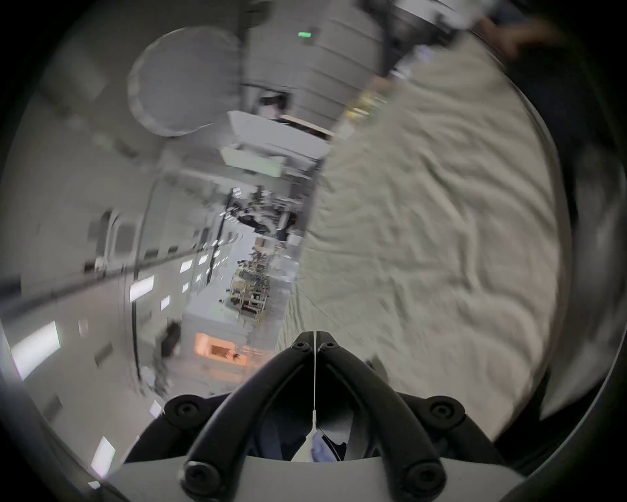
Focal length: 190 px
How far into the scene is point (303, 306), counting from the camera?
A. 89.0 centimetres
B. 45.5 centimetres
A.
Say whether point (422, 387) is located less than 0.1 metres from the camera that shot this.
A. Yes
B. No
B.
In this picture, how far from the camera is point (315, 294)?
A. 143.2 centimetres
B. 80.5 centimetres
B.
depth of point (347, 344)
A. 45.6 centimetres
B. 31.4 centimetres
A.
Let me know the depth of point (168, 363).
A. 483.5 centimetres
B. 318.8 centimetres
A.
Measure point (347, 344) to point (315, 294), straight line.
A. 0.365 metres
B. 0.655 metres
A.
